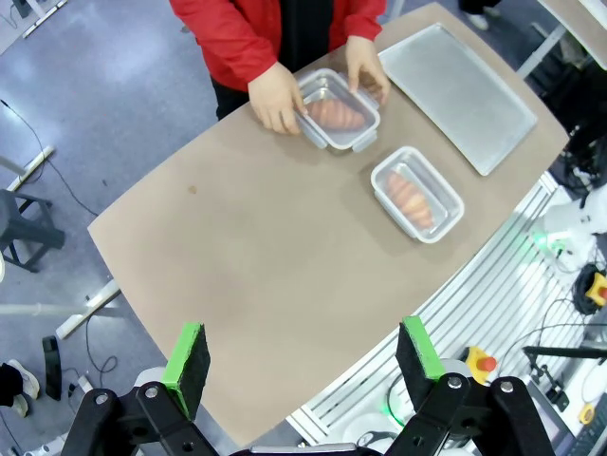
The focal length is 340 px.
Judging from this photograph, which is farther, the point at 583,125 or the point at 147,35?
the point at 147,35

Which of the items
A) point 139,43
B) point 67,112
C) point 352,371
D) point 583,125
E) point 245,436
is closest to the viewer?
point 245,436

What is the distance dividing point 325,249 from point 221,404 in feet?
1.26

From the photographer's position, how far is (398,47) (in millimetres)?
811

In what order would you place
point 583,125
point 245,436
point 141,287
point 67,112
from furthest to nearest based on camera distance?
point 67,112, point 583,125, point 141,287, point 245,436

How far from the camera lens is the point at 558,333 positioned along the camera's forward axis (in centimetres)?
80.5

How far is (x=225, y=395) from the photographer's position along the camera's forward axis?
630 millimetres

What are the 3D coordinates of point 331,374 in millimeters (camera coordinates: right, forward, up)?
(56, 643, -280)

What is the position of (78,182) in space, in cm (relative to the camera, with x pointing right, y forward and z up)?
(-125.1, 161.8, 27.9)

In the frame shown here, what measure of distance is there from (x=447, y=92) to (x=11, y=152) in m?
2.46

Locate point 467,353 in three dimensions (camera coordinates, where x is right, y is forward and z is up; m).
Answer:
(0.420, 0.777, -0.309)

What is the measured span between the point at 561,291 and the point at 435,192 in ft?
1.89

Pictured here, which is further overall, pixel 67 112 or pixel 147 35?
pixel 147 35

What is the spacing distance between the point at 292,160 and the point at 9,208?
1360mm

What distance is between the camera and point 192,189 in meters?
0.71

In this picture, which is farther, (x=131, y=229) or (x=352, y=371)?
(x=352, y=371)

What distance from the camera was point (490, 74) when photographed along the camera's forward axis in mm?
807

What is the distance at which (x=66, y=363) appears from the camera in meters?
1.41

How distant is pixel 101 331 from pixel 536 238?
184.7 cm

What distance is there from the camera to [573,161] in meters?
1.69

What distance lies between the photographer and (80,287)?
149.9cm

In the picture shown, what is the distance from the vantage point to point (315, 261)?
690mm

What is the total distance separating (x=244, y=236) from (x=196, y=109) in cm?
131.6
